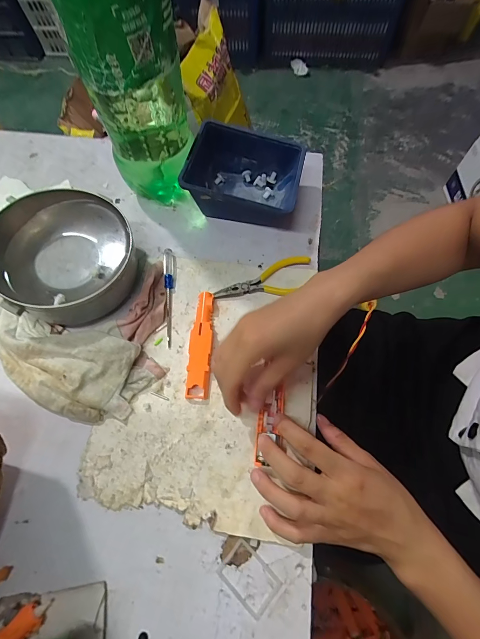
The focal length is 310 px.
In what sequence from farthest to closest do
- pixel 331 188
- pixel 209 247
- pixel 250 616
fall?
pixel 331 188, pixel 209 247, pixel 250 616

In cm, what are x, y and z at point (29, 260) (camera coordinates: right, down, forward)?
(-22.7, -6.4, 33.3)

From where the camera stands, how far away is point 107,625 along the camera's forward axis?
0.787 ft

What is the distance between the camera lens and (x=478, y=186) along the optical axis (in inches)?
41.53

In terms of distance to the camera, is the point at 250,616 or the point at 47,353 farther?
the point at 47,353

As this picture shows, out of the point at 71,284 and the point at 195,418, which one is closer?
the point at 195,418

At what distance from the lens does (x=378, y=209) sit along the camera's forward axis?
1.237m

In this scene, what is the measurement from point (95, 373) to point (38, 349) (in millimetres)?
64

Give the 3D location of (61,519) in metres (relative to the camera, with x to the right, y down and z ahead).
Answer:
(-0.157, 0.176, 0.272)

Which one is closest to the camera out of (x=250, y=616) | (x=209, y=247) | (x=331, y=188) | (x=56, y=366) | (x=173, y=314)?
(x=250, y=616)

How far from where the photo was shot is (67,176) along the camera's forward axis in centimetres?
45.5

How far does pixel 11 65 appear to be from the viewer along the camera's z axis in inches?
60.34

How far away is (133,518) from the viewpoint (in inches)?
10.66

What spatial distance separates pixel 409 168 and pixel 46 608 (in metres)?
1.608

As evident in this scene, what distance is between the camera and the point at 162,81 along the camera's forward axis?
29.2cm

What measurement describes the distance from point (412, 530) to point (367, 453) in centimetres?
6.1

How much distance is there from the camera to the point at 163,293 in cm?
36.5

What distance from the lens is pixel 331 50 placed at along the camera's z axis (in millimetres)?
1362

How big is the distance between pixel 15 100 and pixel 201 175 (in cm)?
167.4

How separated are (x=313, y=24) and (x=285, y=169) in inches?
51.68

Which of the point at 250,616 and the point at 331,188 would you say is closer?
the point at 250,616

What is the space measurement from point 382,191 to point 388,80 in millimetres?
609

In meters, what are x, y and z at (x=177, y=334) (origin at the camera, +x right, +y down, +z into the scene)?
(-0.070, 0.017, 0.346)
